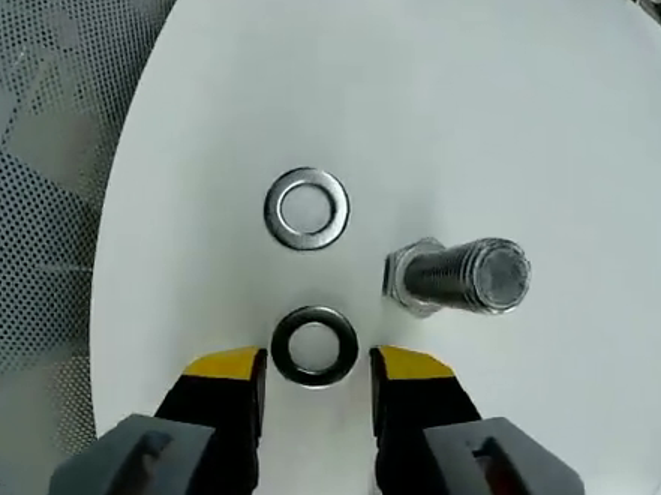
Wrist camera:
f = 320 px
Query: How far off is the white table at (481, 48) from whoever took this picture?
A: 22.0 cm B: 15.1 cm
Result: B
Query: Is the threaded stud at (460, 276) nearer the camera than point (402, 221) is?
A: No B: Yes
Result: B
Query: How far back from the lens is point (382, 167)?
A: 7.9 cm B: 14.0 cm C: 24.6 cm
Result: B
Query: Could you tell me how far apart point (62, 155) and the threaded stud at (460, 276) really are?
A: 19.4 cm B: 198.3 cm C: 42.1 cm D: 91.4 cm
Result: A
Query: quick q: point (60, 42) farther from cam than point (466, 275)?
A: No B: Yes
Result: B
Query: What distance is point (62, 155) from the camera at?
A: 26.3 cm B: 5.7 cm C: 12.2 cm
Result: C
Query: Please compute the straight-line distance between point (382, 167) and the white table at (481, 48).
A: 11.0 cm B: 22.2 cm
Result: A
